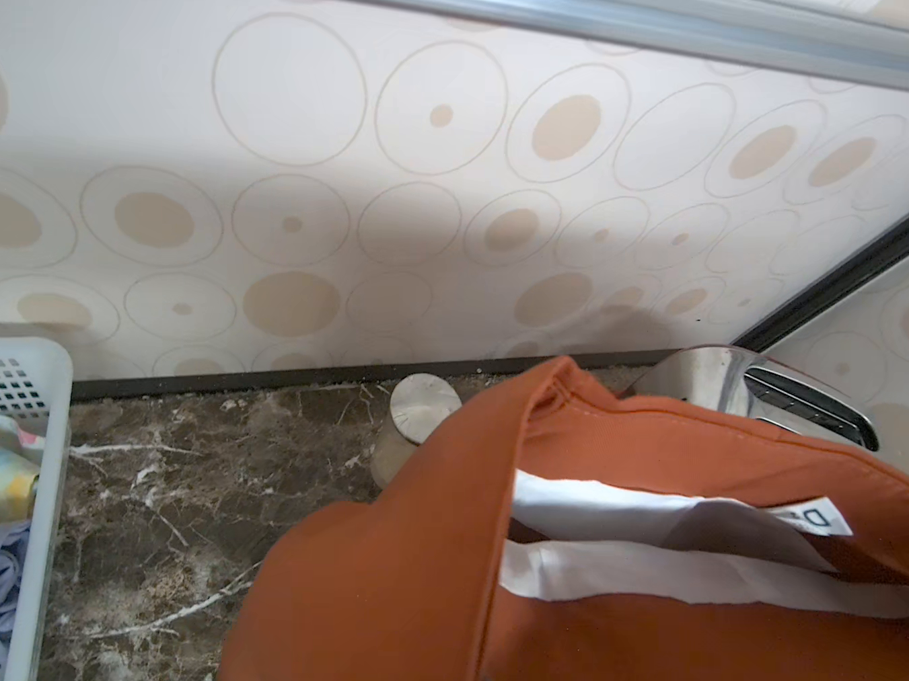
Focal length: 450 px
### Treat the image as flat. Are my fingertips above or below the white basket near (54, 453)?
The fingertips appear below the white basket near (54, 453) in the image.

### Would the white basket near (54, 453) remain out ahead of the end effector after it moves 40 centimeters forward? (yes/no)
no

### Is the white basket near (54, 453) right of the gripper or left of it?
Left, I think.

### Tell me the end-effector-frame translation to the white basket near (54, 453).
The gripper should go 29.6 centimeters to the left, 14.0 centimeters down and 23.8 centimeters forward.

